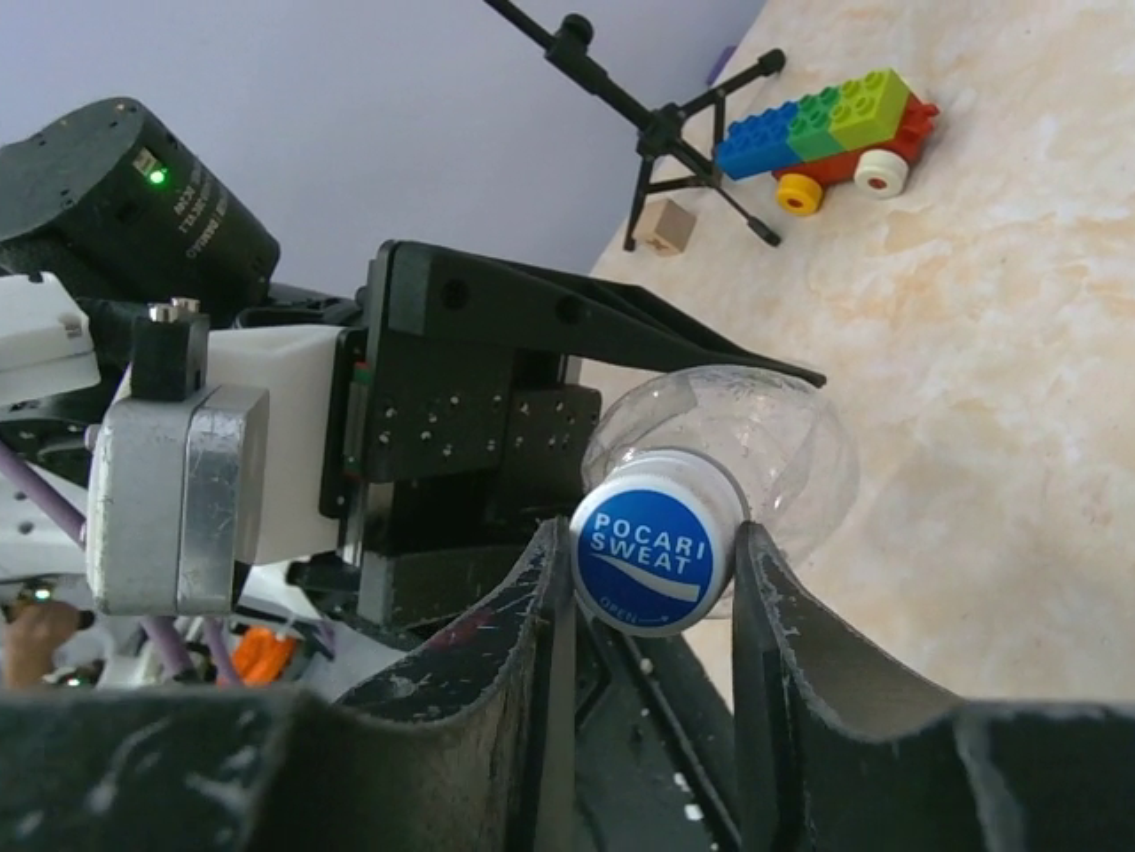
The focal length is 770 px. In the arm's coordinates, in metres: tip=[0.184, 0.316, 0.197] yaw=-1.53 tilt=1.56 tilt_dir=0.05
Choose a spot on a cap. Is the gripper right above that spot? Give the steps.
Cap: at (658, 519)
Going straight down, the gripper lands at: (1070, 745)
Error right in the image ≈ 0.014 m (as if seen from straight overhead; perspective puts the point's pixel left of the landing spot)
Error up in the image ≈ -0.009 m (as if seen from straight overhead; perspective puts the point's pixel above the landing spot)
Image right, in the arm's axes = (cos(yaw), sin(yaw)) = (cos(-1.53), sin(-1.53)) = (0.041, -0.999)
Image up, in the arm's axes = (-sin(yaw), cos(yaw)) = (0.999, 0.041)
Move = error right × image right + error up × image up = 0.014 × (0.041, -0.999) + (-0.009) × (0.999, 0.041) = (-0.008, -0.014) m
Target = tip + move = (0.184, 0.316) + (-0.008, -0.014) = (0.176, 0.302) m
Length of the move = √((-0.008)² + (-0.014)²) = 0.016 m
Lined up (within 0.02 m)? 0.016 < 0.02, so yes
